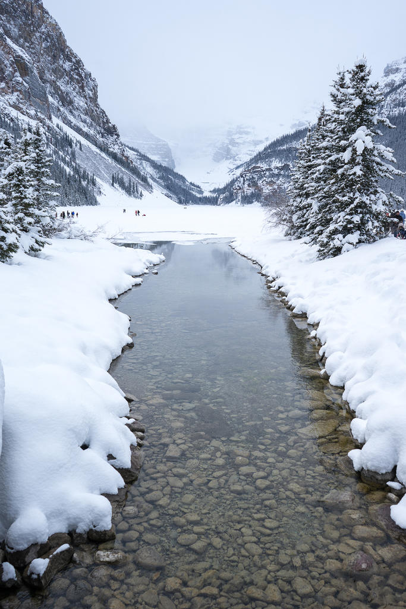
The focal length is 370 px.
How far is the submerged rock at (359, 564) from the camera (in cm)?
415.2
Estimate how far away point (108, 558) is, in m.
4.234
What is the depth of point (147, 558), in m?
4.250
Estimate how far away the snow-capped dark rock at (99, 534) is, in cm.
441.8
